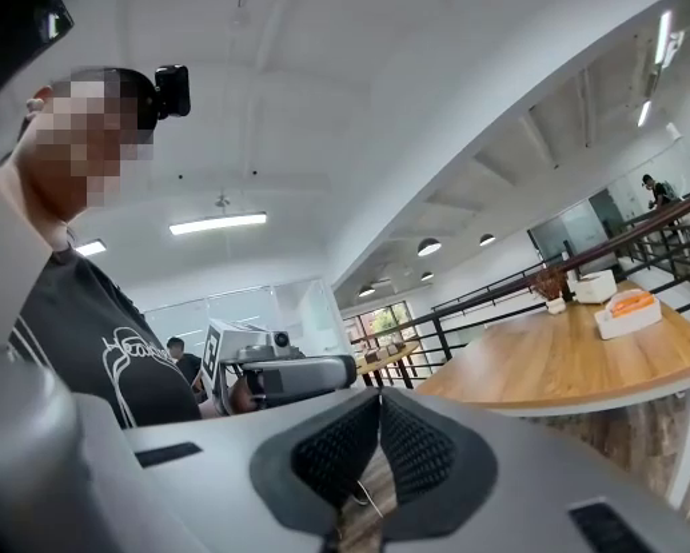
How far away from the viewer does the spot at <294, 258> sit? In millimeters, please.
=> About 4572 millimeters from the camera.
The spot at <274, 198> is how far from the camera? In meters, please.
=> The camera is 3.897 meters from the spot at <274, 198>.
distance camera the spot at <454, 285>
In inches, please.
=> It's about 323.0 inches away.
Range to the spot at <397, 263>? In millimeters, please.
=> Estimated at 8111 millimeters.
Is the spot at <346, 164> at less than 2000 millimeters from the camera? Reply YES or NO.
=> NO
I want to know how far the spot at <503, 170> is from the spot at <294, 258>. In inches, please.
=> About 257.0 inches.
